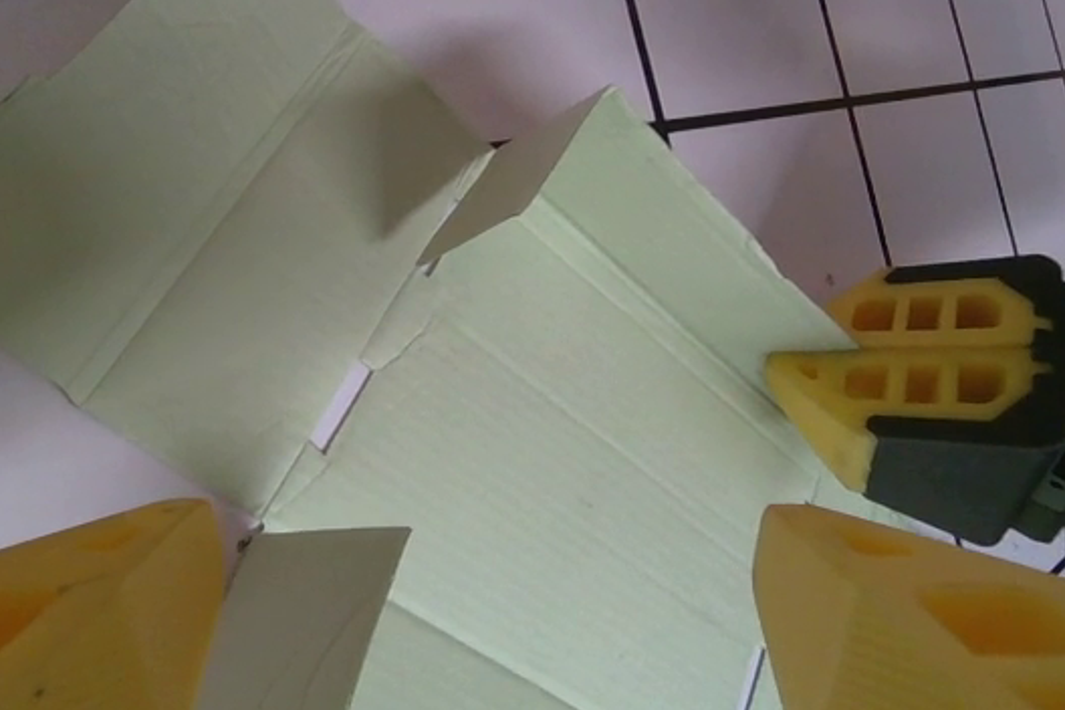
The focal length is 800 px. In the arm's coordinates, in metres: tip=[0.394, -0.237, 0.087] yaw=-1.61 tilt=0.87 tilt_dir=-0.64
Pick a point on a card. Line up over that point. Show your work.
Card: pixel (541, 428)
Where the gripper would land: (267, 497)
Gap right in the image ≈ 0.068 m
Gap up in the image ≈ 0.014 m
Image right, in the arm's axes = (cos(yaw), sin(yaw)) = (cos(-1.61), sin(-1.61)) = (-0.039, -0.999)
Image up, in the arm's axes = (-sin(yaw), cos(yaw)) = (0.999, -0.039)
Move = gap right × image right + gap up × image up = 0.068 × (-0.039, -0.999) + 0.014 × (0.999, -0.039) = (0.011, -0.068) m
Goal = tip + move = (0.394, -0.237) + (0.011, -0.068) = (0.405, -0.305) m
Distance to move = √(0.011² + (-0.068)²) = 0.069 m
Already lined up (within 0.02 m)? 0.069 ≥ 0.02, so no
